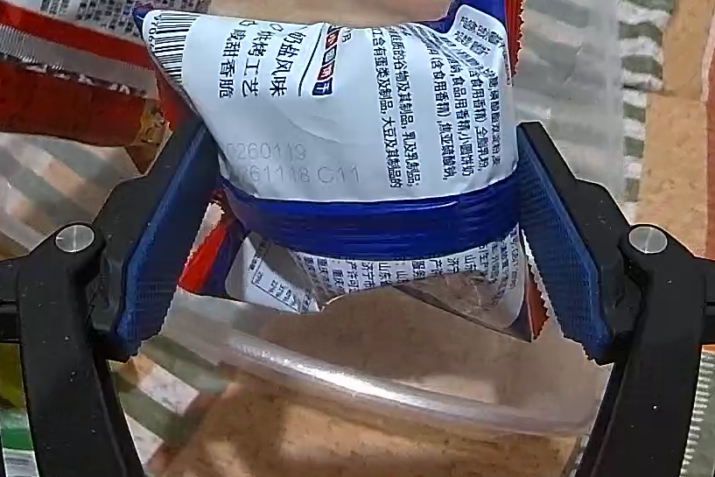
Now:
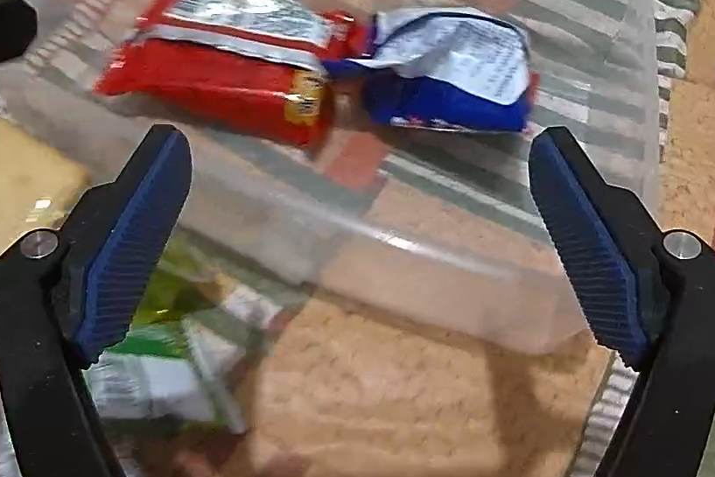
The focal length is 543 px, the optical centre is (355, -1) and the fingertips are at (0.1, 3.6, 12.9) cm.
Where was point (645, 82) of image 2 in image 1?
[612, 102]
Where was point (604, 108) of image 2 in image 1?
[568, 137]
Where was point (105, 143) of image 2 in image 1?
[22, 205]
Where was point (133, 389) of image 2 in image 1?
out of view
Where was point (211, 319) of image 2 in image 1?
[129, 402]
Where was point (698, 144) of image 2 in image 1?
[679, 172]
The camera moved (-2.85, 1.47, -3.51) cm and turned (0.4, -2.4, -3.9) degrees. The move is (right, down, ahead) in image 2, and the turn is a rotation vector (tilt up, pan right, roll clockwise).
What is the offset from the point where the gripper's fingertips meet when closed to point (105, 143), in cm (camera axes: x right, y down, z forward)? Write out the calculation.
In image 1: (22, 205)
Lens distortion: too large to triangulate
Depth by eye: about 18.7 cm
Right of the camera: about -9.6 cm
Down from the camera: about 5.5 cm
Offset = (right, down, depth) - fingertips = (-9.6, 5.5, 18.7) - (0.1, 3.6, 12.9) = (-9.7, 1.9, 5.8) cm
Would the fingertips close on that exact spot? no
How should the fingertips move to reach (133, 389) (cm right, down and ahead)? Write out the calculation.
In image 1: out of view, so can't triangulate
Depth by eye: about 12.4 cm
Right of the camera: about -6.8 cm
Down from the camera: about 11.9 cm
Offset = (right, down, depth) - fingertips = (-6.8, 11.9, 12.4) - (0.1, 3.6, 12.9) = (-6.9, 8.3, -0.5) cm
Would the fingertips close on that exact spot? no
